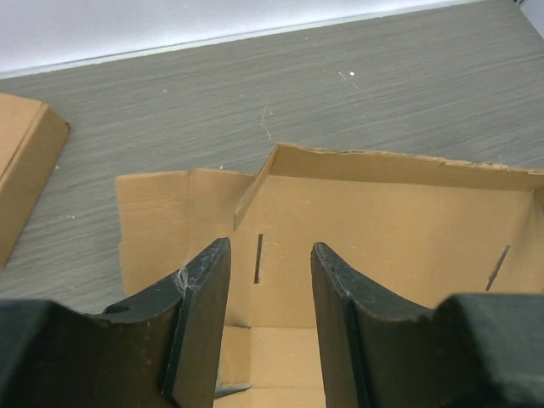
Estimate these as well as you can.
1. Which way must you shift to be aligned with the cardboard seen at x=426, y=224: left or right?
Right.
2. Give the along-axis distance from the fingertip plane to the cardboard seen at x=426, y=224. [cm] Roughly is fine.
11 cm.
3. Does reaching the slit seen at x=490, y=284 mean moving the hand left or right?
Right.
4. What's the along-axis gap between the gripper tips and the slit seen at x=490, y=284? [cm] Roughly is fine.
8 cm.
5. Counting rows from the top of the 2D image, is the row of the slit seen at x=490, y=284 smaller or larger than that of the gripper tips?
Larger.
